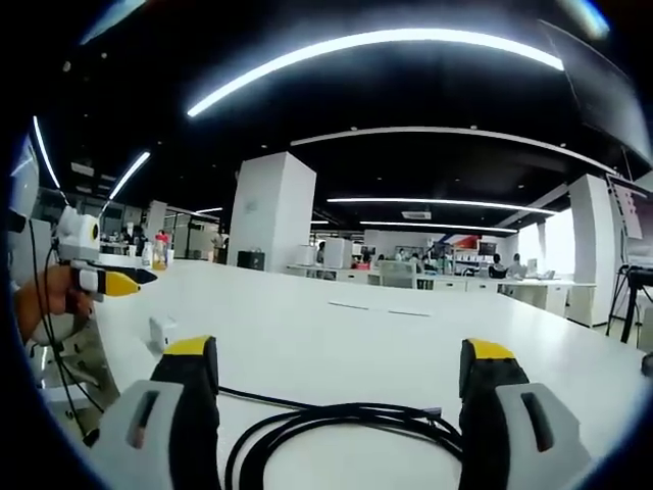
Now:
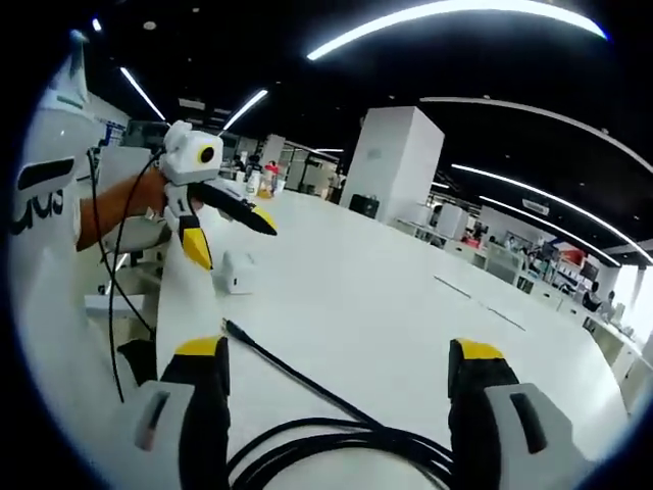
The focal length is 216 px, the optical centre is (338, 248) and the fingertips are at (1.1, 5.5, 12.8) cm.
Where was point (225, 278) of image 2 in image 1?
[157, 340]
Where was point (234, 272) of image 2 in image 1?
[163, 332]
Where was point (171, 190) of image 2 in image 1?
[79, 263]
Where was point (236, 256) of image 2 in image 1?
[160, 319]
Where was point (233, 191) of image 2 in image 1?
[128, 265]
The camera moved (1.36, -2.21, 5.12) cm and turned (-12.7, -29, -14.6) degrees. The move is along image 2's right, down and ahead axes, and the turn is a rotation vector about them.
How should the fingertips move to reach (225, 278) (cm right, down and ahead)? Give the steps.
In image 1: (157, 340)
Lens distortion: too large to triangulate
Estimated depth ≈ 21.9 cm
Right of the camera ≈ -12.7 cm
Down from the camera ≈ 3.3 cm
Offset = (right, down, depth) - fingertips = (-12.7, 3.3, 21.9) - (1.1, 5.5, 12.8) = (-13.8, -2.2, 9.1) cm
Between the fingers? no
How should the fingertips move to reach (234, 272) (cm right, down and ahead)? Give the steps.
In image 1: (163, 332)
Lens distortion: too large to triangulate
Estimated depth ≈ 21.0 cm
Right of the camera ≈ -11.1 cm
Down from the camera ≈ 2.5 cm
Offset = (right, down, depth) - fingertips = (-11.1, 2.5, 21.0) - (1.1, 5.5, 12.8) = (-12.2, -3.0, 8.2) cm
Between the fingers? no
